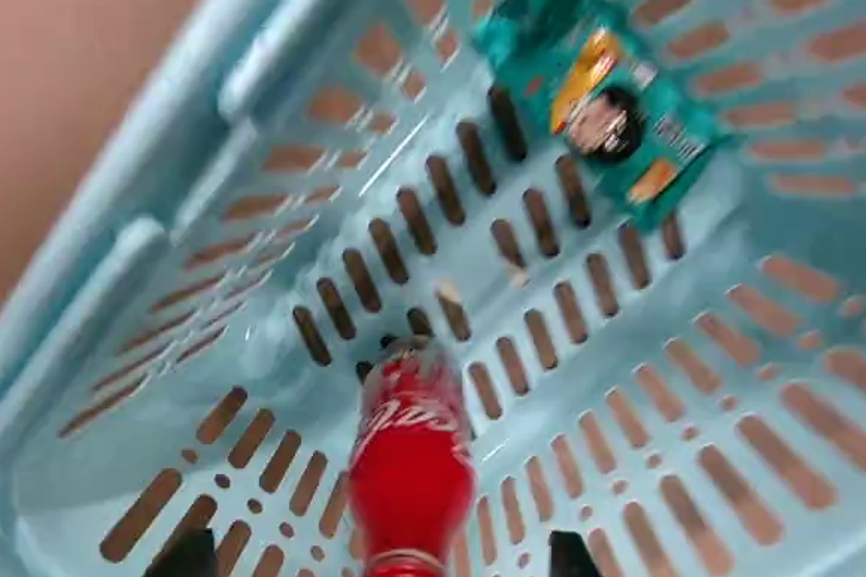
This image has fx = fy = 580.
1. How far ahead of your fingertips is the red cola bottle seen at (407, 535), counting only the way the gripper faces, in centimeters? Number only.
2.3
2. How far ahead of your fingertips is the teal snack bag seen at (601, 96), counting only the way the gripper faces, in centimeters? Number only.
11.2
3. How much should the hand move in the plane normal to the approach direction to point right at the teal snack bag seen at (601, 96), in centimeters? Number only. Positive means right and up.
(8.6, 15.0)
